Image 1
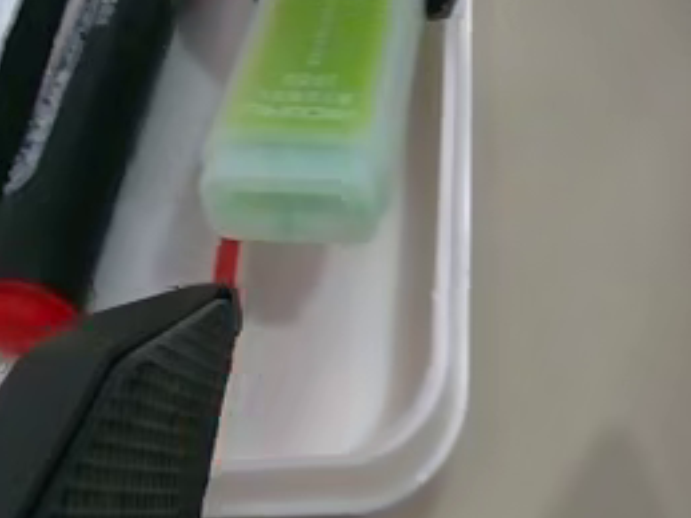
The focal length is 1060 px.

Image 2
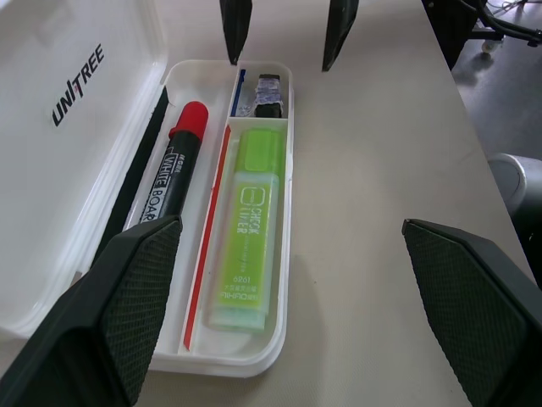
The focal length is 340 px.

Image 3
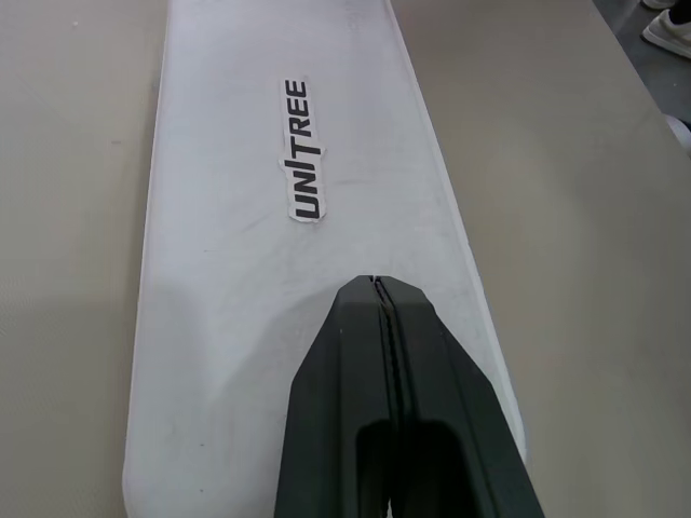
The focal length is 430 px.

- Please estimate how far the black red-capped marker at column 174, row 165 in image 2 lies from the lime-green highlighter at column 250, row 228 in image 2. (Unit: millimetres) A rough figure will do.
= 57
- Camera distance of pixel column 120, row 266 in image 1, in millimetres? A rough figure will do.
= 186
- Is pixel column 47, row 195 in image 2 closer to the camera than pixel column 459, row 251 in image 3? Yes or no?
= No.
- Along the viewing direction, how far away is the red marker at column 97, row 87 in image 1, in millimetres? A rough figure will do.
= 190
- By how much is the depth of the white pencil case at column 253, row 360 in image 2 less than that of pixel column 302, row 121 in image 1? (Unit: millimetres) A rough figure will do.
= 38
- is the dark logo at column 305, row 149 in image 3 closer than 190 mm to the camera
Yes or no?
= Yes.
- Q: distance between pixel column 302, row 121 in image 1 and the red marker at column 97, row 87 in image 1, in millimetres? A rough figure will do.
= 48
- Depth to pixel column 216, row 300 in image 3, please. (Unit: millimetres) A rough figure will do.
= 94
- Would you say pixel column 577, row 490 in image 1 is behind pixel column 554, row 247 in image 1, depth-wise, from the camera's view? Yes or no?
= No.
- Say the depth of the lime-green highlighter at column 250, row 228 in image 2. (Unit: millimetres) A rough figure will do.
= 157
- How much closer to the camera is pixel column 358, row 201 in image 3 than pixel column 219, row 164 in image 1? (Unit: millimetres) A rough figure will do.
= 48
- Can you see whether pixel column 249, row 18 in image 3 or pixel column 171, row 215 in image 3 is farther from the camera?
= pixel column 249, row 18 in image 3
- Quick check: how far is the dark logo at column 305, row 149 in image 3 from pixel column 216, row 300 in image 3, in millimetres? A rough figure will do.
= 50
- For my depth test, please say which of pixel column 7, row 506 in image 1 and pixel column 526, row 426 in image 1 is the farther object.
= pixel column 526, row 426 in image 1
